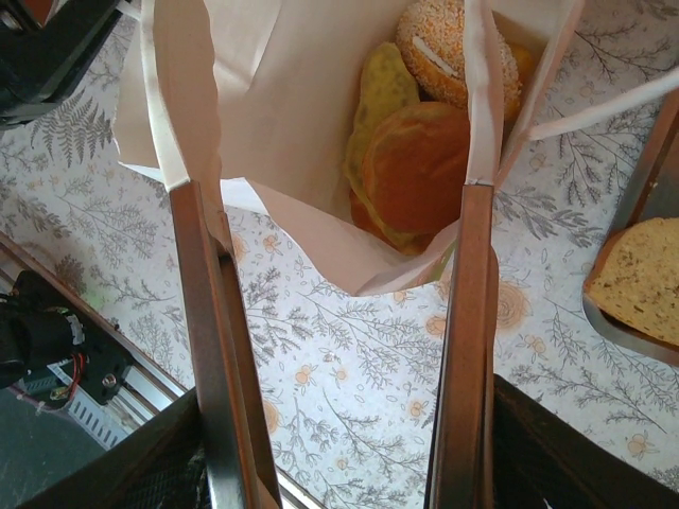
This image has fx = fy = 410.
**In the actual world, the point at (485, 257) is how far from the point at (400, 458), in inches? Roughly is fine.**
approximately 14 in

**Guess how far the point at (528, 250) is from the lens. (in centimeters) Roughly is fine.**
approximately 36 cm

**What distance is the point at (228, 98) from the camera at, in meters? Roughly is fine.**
approximately 0.19 m

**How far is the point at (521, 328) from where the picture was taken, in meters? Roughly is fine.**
approximately 0.36 m

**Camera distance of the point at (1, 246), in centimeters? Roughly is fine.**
approximately 55 cm

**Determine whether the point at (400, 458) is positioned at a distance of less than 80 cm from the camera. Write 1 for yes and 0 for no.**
1

